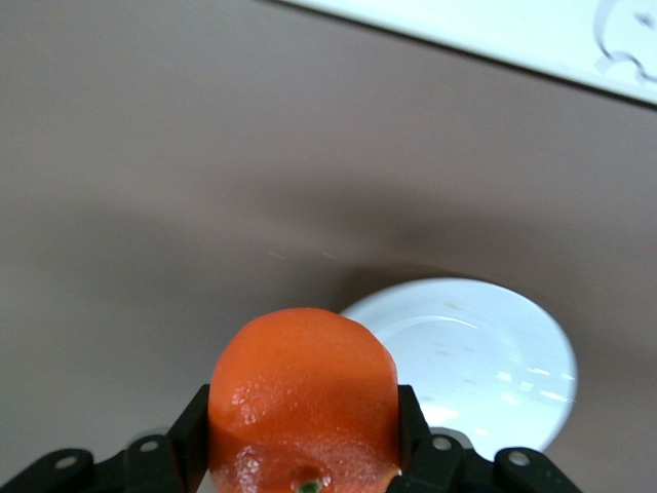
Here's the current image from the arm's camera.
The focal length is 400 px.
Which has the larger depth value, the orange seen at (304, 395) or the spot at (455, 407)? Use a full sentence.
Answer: Between the orange seen at (304, 395) and the spot at (455, 407), the more distant from the lens is the spot at (455, 407).
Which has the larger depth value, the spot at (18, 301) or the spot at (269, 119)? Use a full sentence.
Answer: Between the spot at (18, 301) and the spot at (269, 119), the more distant from the lens is the spot at (18, 301).
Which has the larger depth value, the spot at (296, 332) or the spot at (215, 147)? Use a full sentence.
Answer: Between the spot at (296, 332) and the spot at (215, 147), the more distant from the lens is the spot at (215, 147).
